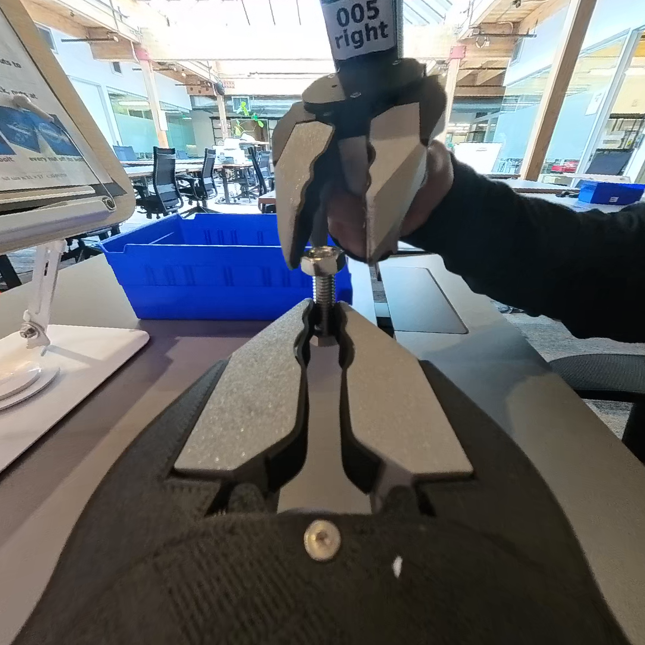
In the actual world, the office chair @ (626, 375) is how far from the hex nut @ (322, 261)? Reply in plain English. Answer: The vector from the office chair @ (626, 375) to the hex nut @ (322, 261) has a length of 501 mm.
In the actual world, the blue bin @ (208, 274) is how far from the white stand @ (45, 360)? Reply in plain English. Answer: The vector from the blue bin @ (208, 274) to the white stand @ (45, 360) has a length of 182 mm.
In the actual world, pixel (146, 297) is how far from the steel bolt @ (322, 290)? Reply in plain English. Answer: The vector from pixel (146, 297) to the steel bolt @ (322, 290) has a length of 338 mm.
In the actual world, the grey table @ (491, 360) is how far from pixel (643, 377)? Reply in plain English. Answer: The vector from the grey table @ (491, 360) to pixel (643, 377) has a length of 255 mm.
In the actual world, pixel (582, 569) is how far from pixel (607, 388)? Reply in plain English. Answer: The vector from pixel (582, 569) to pixel (607, 388) has a length of 457 mm.
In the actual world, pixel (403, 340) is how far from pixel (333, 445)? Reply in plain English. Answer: The vector from pixel (403, 340) to pixel (333, 445) has a length of 176 mm.
